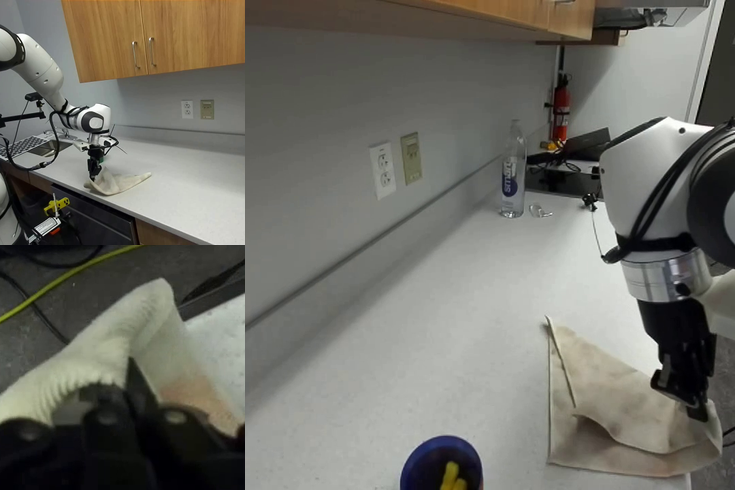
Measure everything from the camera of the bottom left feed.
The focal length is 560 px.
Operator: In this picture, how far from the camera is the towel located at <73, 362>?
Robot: approx. 16 cm
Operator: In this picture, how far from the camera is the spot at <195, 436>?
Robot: approx. 13 cm
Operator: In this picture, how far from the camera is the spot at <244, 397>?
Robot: approx. 26 cm
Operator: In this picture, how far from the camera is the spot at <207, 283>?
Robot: approx. 126 cm
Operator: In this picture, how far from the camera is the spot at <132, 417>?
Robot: approx. 14 cm
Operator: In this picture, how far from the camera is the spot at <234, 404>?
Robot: approx. 26 cm
